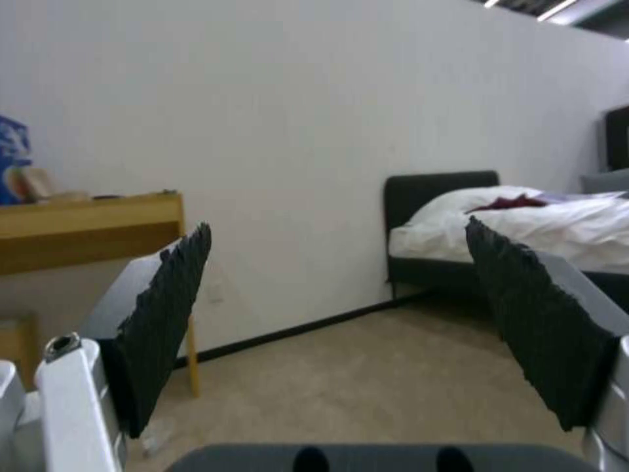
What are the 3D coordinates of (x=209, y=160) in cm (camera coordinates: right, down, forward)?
(-69.5, -37.3, 209.0)

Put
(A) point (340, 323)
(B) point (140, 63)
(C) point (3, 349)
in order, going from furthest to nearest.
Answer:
(A) point (340, 323) > (B) point (140, 63) > (C) point (3, 349)

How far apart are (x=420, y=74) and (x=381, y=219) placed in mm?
1067

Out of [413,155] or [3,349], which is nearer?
[3,349]

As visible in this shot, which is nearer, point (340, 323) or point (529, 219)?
point (529, 219)

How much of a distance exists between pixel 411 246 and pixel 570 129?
2.881 m

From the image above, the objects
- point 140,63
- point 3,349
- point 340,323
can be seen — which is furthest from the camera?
point 340,323

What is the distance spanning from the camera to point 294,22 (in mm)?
2334

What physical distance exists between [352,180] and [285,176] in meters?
0.551

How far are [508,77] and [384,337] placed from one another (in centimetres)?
266.9

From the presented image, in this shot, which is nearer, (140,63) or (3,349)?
(3,349)

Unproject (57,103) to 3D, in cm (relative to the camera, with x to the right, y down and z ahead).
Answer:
(-142.3, -55.0, 174.9)

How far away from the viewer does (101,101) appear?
183.5 cm

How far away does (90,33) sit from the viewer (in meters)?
1.811

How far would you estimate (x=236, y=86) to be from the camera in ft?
7.085

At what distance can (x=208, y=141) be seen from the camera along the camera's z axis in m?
2.088

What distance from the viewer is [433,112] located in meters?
2.888

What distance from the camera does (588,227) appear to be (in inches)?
53.16

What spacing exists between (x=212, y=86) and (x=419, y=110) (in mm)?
1749

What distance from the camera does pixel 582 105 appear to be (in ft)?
12.799

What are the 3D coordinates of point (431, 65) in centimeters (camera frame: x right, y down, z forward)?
(104.9, -116.5, 288.2)

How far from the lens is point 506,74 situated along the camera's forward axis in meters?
3.309

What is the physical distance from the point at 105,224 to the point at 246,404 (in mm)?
953
